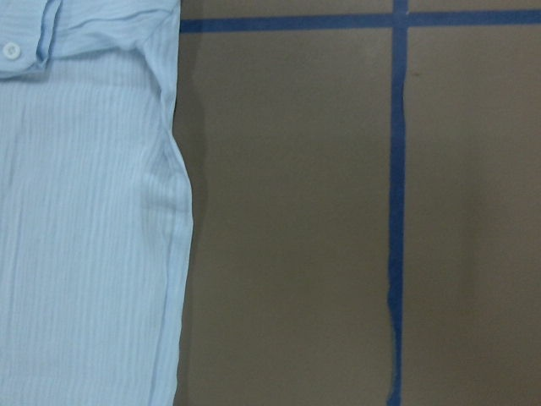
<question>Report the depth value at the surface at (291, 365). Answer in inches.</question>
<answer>10.2 inches</answer>
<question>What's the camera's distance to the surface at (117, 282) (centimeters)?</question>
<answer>27.6 centimeters</answer>
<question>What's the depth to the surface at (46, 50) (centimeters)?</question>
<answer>28.7 centimeters</answer>
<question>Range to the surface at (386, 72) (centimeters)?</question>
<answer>26.2 centimeters</answer>
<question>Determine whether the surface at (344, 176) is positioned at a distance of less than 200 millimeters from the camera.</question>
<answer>No</answer>
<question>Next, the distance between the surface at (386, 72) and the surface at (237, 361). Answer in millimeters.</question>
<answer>219 millimeters</answer>
